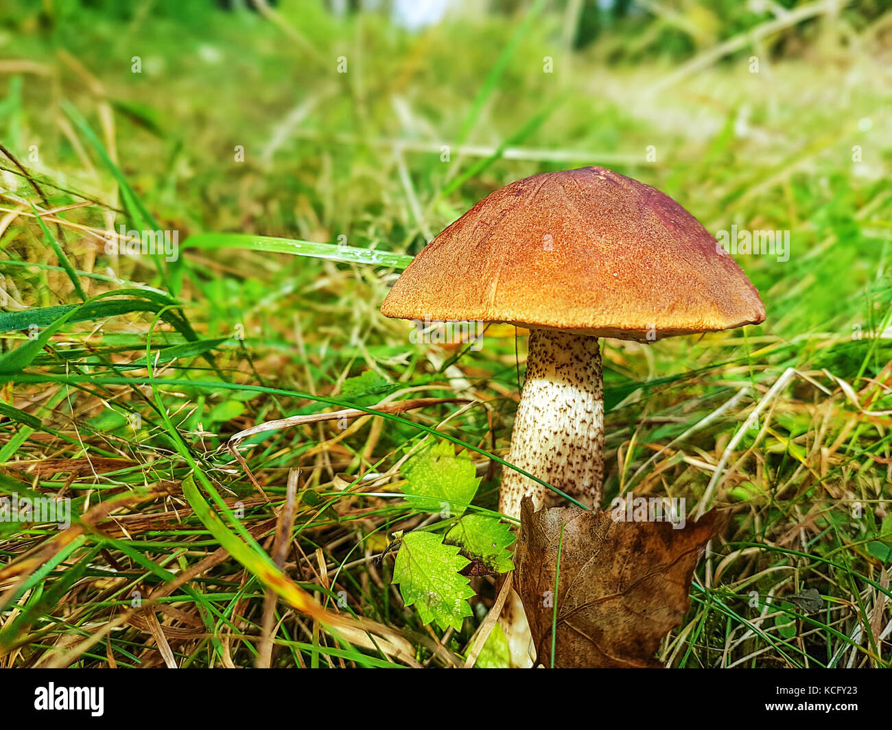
how far apart the white stem with dark flecks @ (x=555, y=442) and point (x=759, y=594)
I need it in millimetres. Roughly is fine. Leave out the unit.
65
Is the gap between the camera and the brown dried leaf @ (x=606, y=583) smaller than 70 mm?
No.
How much farther away does the white stem with dark flecks @ (x=555, y=442) sit than point (x=474, y=300)? I need it in millimetres. Roughly is fine. Leave out the unit.
30
Assess if the blade of grass with dew @ (x=298, y=248) is at a larger distance from the camera than point (x=635, y=529).
Yes.
Okay, point (x=562, y=284) versus point (x=759, y=594): which one's closer to the camera?
point (x=562, y=284)
How far off is the serrated green leaf @ (x=433, y=579) from whoever took this picture? I need it in millimetres. Roughly is fine. Leave out the unit.
158
